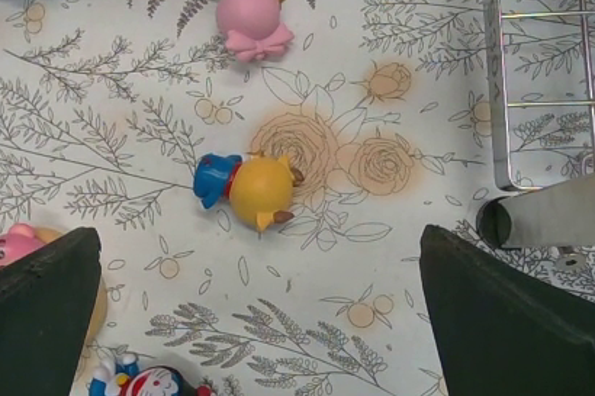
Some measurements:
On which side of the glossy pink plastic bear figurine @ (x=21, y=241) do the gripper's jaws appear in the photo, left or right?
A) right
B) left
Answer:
A
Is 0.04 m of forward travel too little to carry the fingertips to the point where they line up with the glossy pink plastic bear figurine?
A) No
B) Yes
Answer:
B
